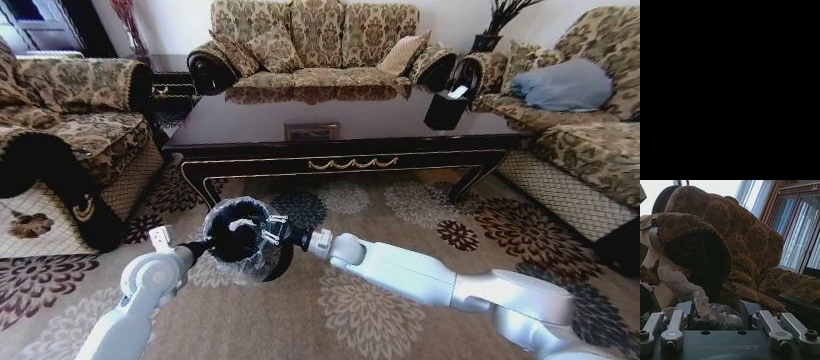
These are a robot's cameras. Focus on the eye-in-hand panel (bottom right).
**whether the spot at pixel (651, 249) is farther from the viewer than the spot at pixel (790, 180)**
Nope

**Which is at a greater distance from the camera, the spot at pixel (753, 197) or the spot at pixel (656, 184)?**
The spot at pixel (753, 197)

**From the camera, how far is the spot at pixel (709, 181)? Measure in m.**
Approx. 3.60 m

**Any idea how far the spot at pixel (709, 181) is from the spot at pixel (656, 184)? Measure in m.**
Approx. 0.78 m

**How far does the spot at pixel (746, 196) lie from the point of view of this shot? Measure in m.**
Approx. 3.92 m

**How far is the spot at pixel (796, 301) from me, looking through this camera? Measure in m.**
Approx. 0.70 m

